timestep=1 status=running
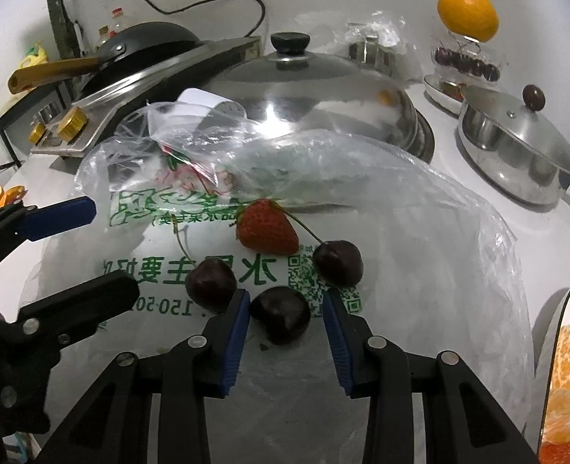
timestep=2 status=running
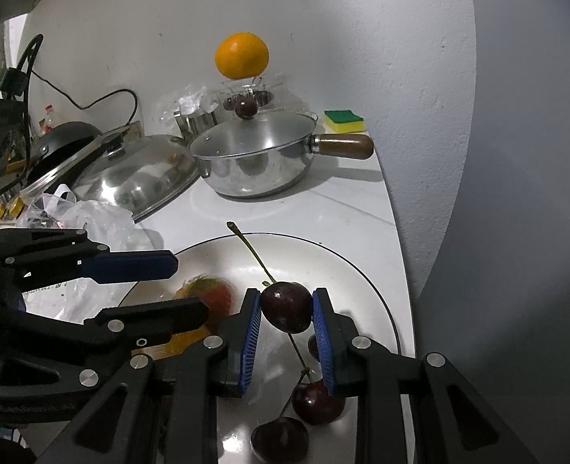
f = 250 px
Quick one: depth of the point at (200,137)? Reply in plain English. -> The camera is separated from the point at (200,137) by 32.0 cm.
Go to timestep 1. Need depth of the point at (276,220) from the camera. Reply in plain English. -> The point at (276,220) has a depth from the camera of 14.2 cm.
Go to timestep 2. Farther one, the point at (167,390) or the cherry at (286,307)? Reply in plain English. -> In terms of distance to the camera, between the point at (167,390) and the cherry at (286,307) the larger belongs to the cherry at (286,307).
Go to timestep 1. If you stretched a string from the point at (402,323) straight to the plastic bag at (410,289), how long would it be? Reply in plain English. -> The distance separating the point at (402,323) and the plastic bag at (410,289) is roughly 1.8 cm.
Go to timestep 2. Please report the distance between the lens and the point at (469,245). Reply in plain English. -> Seen from the camera, the point at (469,245) lies at a depth of 30.9 cm.
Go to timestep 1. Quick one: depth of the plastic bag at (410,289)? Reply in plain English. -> The distance between the lens and the plastic bag at (410,289) is 11.5 cm.
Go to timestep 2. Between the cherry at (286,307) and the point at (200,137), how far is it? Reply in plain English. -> The 3D distance between the point at (200,137) and the cherry at (286,307) comes to 29.5 cm.
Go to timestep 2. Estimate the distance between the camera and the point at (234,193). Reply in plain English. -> Seen from the camera, the point at (234,193) lies at a depth of 28.3 cm.
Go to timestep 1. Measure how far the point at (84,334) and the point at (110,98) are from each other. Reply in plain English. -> The actual distance between the point at (84,334) and the point at (110,98) is close to 30.0 cm.
